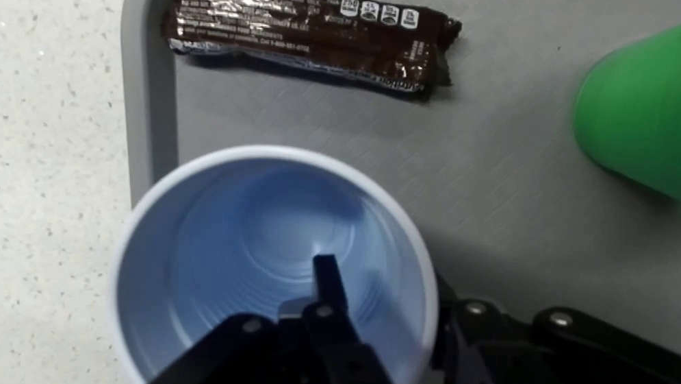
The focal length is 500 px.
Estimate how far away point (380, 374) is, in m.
0.096
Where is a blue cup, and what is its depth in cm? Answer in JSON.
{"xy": [214, 269], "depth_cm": 20.3}
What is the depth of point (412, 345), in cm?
14.8
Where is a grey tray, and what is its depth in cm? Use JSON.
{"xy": [549, 234], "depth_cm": 24.4}
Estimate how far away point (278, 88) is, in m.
0.235
